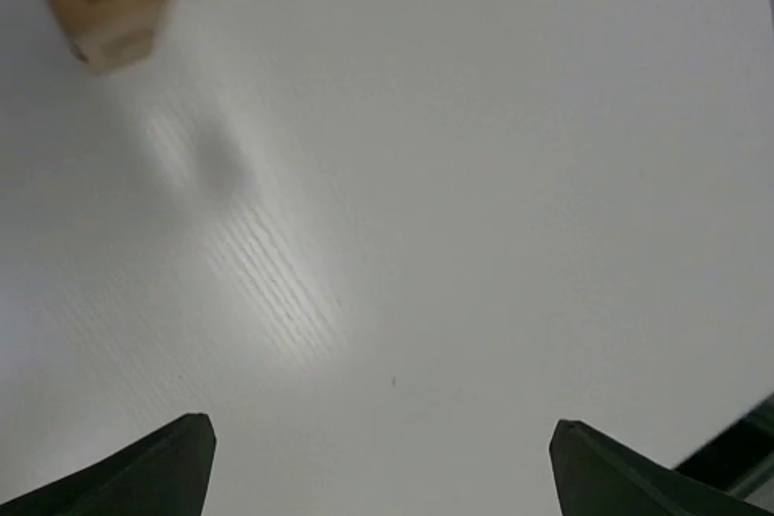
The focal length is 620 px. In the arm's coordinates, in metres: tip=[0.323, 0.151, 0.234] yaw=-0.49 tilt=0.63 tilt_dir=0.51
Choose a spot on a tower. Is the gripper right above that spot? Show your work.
Tower: at (107, 0)
Going straight down, the gripper lands at: (226, 247)
Offset right in the image ≈ -0.047 m
Offset up in the image ≈ 0.101 m
Image right, in the arm's axes = (cos(yaw), sin(yaw)) = (cos(-0.49), sin(-0.49)) = (0.882, -0.471)
Image up, in the arm's axes = (-sin(yaw), cos(yaw)) = (0.471, 0.882)
Move = offset right × image right + offset up × image up = -0.047 × (0.882, -0.471) + 0.101 × (0.471, 0.882) = (0.006, 0.111) m
Goal = tip + move = (0.323, 0.151) + (0.006, 0.111) = (0.329, 0.262) m
Distance to move = √(0.006² + 0.111²) = 0.111 m
Lined up (within 0.02 m)? 0.111 ≥ 0.02, so no
